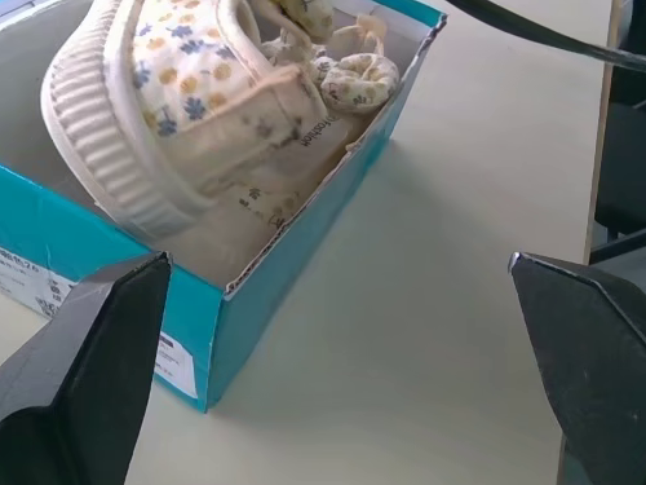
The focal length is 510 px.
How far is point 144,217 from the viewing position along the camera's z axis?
0.14 meters

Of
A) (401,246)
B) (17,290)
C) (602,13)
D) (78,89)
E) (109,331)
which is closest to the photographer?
(109,331)

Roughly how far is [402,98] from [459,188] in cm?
7.8

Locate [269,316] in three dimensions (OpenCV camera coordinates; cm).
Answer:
(-2.3, 3.1, 21.3)

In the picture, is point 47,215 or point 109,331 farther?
point 47,215

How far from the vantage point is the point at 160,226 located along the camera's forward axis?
0.15 meters

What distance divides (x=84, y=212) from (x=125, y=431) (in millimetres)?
83

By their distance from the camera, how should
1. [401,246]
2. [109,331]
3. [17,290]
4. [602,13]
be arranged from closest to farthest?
1. [109,331]
2. [17,290]
3. [401,246]
4. [602,13]

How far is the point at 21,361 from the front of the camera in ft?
0.21

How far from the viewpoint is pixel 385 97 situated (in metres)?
0.23

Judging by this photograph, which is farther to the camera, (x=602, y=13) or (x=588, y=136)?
(x=602, y=13)

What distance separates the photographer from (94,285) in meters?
0.08

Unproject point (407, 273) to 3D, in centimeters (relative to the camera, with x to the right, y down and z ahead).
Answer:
(4.3, 1.6, 26.0)

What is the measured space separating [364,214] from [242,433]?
0.14 meters

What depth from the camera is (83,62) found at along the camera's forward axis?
0.15m

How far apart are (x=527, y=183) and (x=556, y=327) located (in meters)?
0.26

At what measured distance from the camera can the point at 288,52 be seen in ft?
0.63

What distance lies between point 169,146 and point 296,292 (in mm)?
111

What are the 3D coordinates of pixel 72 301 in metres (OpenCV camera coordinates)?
(-0.037, 0.009, 0.073)

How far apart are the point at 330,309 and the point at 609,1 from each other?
530 millimetres

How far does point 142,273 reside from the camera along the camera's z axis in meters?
0.08

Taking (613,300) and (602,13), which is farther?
(602,13)

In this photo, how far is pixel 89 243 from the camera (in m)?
0.14
